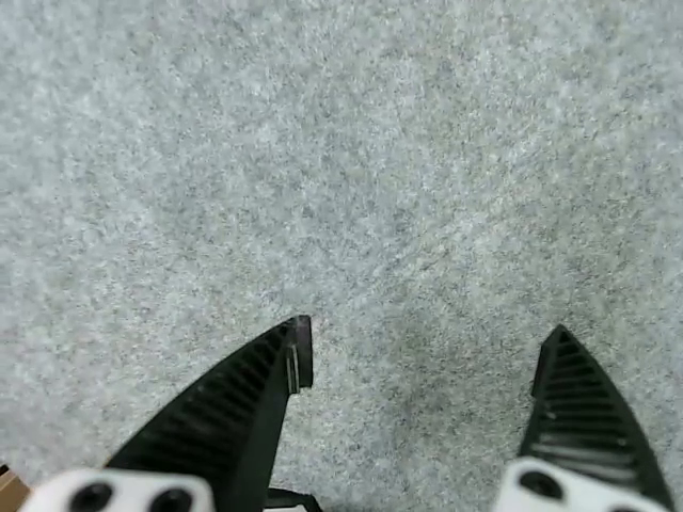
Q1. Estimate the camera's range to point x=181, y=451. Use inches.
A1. 3.3 in.

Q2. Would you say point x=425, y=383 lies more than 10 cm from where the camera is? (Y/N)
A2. Y.

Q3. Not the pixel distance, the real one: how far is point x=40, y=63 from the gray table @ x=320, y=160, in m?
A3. 0.104 m.

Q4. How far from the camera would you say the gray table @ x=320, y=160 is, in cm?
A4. 17.6 cm.

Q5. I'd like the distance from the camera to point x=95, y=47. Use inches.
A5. 6.7 in.

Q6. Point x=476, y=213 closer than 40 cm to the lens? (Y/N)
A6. Y.

